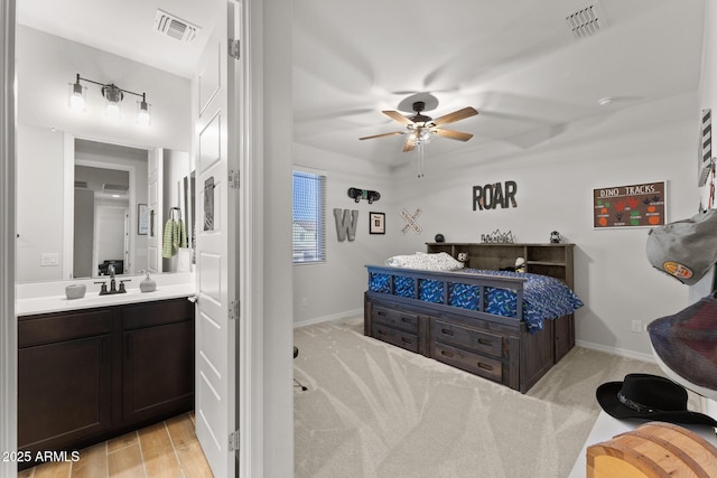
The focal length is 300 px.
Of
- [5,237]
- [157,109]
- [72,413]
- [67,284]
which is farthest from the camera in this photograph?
[157,109]

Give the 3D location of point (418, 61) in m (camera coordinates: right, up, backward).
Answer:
(0.51, 1.53, -2.57)

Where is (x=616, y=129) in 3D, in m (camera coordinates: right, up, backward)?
(2.93, 1.24, -3.40)

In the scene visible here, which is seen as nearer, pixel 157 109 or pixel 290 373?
pixel 290 373

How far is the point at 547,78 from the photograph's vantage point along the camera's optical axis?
9.21 feet

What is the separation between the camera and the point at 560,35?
7.35 feet

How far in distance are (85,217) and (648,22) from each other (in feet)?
14.2

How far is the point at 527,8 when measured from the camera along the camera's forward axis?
6.54 feet

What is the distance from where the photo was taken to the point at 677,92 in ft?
9.78

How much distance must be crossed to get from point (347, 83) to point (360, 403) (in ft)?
9.47

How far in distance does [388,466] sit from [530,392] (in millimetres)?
1503

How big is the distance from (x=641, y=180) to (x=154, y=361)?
4866mm

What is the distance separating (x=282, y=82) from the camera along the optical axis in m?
1.50

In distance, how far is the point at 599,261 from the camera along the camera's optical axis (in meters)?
3.51

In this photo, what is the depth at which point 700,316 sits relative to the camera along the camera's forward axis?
1.66ft

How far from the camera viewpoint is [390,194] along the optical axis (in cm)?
580

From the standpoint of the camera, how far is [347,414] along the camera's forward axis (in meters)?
2.25

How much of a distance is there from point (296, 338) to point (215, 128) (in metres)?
2.97

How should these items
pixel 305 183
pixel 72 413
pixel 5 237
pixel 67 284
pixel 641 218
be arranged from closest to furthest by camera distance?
pixel 5 237
pixel 72 413
pixel 67 284
pixel 641 218
pixel 305 183

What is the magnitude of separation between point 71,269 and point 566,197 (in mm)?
5035

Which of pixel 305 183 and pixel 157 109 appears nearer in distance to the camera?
pixel 157 109

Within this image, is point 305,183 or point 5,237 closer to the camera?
point 5,237

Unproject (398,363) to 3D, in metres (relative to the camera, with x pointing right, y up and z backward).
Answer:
(0.41, -1.29, -3.11)
